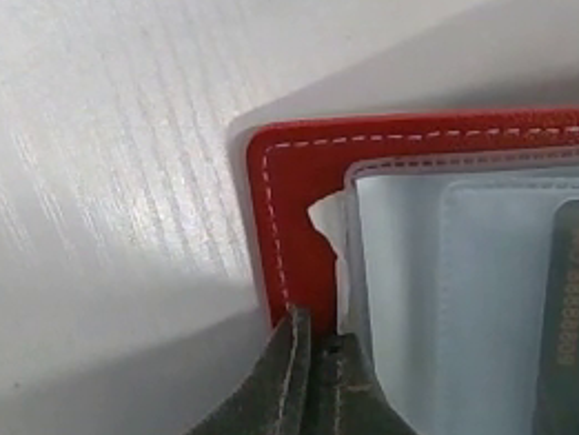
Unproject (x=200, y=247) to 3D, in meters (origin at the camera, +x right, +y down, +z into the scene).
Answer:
(-0.014, 0.005, 0.142)

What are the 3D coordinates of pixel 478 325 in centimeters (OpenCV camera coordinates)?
(3.0, 1.7, 13.6)

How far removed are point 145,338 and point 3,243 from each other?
27mm

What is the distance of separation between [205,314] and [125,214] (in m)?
0.022

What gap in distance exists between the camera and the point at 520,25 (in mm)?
161

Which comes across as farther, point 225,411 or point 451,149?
point 451,149

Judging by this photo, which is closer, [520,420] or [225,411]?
[225,411]

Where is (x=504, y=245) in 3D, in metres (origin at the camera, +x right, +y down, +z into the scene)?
(0.033, 0.004, 0.130)

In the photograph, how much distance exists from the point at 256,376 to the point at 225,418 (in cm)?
1.6

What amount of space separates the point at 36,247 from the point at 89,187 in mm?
12

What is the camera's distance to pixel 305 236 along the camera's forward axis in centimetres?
14.3

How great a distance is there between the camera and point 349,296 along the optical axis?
14.6 cm

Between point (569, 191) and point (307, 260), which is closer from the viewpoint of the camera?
point (569, 191)

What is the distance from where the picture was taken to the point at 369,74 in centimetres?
14.9

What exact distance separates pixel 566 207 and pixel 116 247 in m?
0.068

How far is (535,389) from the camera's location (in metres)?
0.138

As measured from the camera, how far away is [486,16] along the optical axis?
158 millimetres

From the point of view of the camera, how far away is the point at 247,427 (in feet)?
0.325

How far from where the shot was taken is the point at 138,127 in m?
0.134

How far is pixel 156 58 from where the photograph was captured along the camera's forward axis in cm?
13.3
